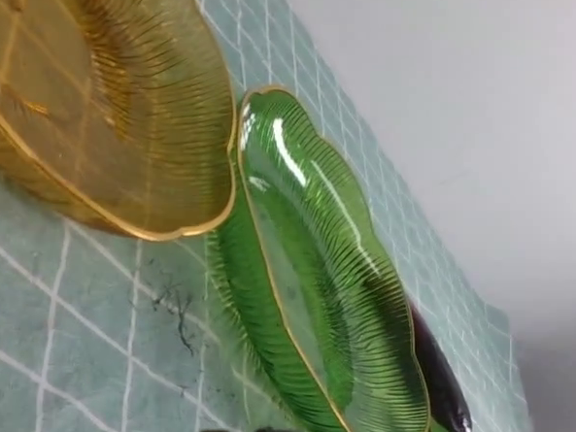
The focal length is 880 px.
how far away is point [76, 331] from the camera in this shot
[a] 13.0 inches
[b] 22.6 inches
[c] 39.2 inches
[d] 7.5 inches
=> [a] 13.0 inches
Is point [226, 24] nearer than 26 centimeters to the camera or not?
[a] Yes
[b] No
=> [b] No
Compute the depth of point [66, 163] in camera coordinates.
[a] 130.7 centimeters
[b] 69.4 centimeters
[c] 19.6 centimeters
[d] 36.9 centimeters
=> [d] 36.9 centimeters
